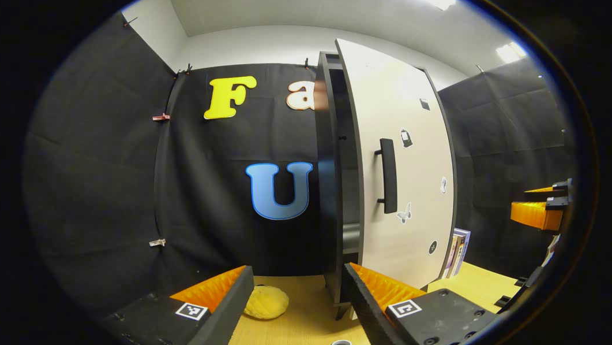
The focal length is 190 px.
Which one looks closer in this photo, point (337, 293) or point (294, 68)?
point (337, 293)

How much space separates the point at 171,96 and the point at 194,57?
0.432 metres

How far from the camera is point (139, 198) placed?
1.826 ft

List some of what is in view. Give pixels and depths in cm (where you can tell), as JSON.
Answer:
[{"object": "yellow sponge", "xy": [266, 303], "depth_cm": 44.6}, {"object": "black handle", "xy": [387, 175]}, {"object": "wooden table", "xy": [297, 334]}, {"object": "tall cabinet", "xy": [331, 173]}]

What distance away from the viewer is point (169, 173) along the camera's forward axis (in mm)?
752

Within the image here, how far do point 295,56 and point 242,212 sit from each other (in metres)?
1.163

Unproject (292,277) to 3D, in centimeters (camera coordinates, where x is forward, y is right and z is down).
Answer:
(77.9, -6.2, 59.2)

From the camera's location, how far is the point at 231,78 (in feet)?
2.939

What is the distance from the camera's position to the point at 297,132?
92.3 centimetres

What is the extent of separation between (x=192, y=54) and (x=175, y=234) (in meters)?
1.378

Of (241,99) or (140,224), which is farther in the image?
(241,99)

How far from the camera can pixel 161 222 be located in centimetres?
67.1

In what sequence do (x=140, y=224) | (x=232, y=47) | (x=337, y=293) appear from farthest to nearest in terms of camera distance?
(x=232, y=47)
(x=140, y=224)
(x=337, y=293)

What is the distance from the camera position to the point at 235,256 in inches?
31.37

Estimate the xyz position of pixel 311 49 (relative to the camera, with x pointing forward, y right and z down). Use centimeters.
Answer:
(104.6, 5.7, -99.4)

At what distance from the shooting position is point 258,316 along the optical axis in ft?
1.356

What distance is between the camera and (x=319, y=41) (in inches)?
40.49

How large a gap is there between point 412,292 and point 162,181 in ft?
3.323
